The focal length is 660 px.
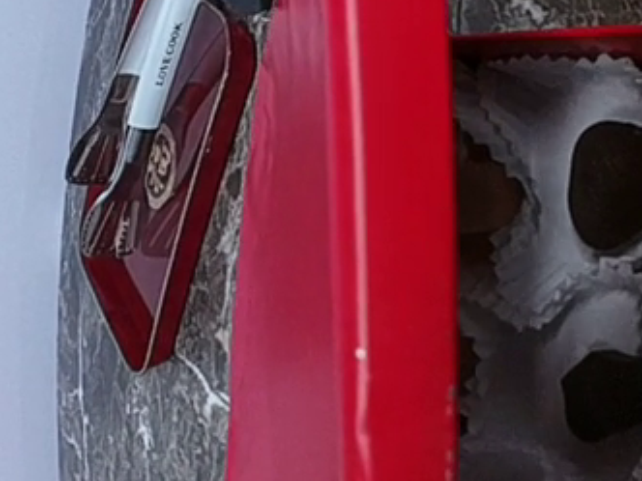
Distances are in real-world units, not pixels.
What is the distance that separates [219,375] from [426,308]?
31.5cm

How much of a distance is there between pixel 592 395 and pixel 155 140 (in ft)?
1.097

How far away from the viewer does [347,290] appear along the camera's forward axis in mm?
65

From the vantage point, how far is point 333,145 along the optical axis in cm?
6.5

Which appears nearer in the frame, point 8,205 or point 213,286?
point 213,286

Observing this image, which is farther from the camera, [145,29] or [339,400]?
[145,29]

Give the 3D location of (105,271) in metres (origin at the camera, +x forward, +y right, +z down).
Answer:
(0.494, -0.166, 0.024)

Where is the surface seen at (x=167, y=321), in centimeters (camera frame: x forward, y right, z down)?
(39.5, -9.4, 4.9)

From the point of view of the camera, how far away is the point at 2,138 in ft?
1.963

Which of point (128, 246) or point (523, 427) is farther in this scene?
point (128, 246)

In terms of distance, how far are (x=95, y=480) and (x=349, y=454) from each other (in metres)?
0.587

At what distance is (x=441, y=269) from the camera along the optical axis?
0.214 ft

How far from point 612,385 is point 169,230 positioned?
0.300 m

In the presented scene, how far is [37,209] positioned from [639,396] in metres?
0.608

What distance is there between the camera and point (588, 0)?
182 millimetres

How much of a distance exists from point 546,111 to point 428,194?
0.466ft

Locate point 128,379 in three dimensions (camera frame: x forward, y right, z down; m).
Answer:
(0.485, -0.147, 0.106)

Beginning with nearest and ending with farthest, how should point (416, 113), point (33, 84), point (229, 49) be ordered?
1. point (416, 113)
2. point (229, 49)
3. point (33, 84)

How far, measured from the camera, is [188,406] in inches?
15.77

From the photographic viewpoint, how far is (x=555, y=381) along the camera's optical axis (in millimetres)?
186

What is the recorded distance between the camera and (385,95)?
2.53 inches

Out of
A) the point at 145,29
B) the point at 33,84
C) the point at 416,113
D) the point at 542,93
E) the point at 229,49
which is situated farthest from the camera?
the point at 33,84

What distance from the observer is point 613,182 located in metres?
0.167
